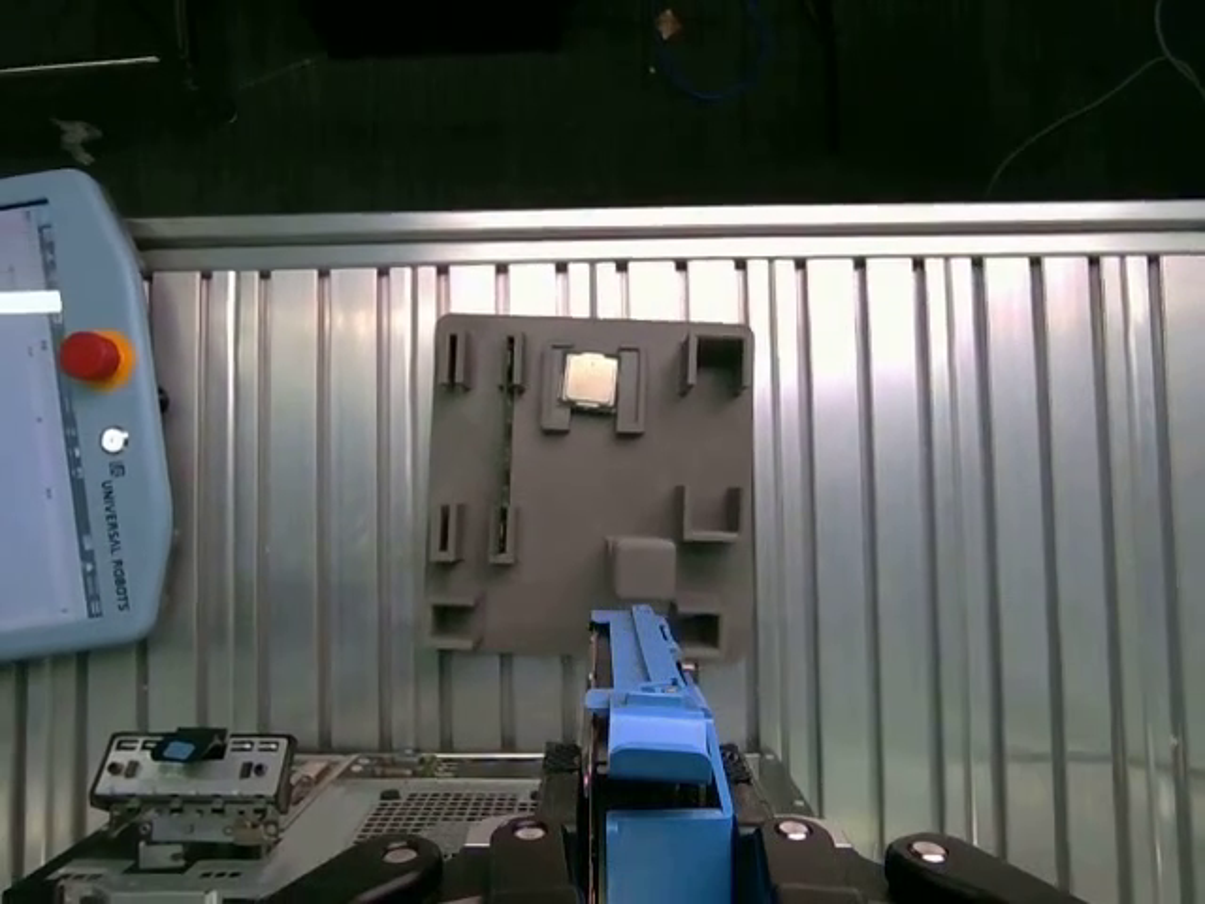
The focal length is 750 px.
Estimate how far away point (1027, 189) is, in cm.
134.4
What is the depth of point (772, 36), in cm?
134.5
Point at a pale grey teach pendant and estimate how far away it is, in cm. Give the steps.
Pixel: (66, 417)
Edge pixels: (87, 176), (87, 650)
Apparent span = 650 - 176 = 474 px
Physical span ≈ 29.0 cm
Depth = focal length · physical span / apparent span = 750 · 29.0 / 474 = 45.9 cm
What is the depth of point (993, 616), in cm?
48.7
